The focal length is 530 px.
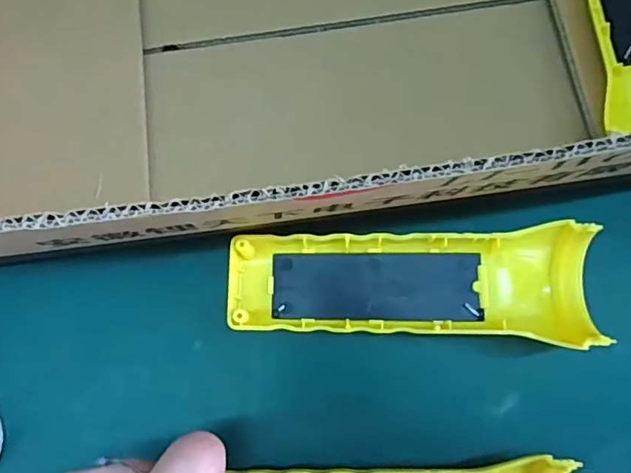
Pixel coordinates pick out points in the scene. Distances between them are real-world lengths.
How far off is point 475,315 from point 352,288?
5.4 cm

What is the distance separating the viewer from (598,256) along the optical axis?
0.26 m

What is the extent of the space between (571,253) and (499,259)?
29 mm

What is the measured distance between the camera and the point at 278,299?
9.56 inches

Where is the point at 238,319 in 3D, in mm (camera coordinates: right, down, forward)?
(-34, 36, 224)

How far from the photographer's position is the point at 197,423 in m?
0.23

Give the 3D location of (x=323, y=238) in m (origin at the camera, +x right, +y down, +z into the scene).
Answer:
(0.002, 0.001, 0.236)

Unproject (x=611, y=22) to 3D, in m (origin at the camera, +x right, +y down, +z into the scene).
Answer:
(0.134, -0.098, 0.261)

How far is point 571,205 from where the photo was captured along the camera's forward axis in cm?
26.5

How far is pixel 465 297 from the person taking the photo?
24.1 centimetres

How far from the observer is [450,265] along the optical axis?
246 mm

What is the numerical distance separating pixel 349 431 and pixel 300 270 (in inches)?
2.96

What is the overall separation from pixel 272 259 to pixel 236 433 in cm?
8.1

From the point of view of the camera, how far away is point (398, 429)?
23.8cm

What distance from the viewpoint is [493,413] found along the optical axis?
0.23 meters

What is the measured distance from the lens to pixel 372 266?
0.24 meters

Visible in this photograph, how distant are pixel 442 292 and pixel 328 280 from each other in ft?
0.16

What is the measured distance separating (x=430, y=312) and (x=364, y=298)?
0.03 m
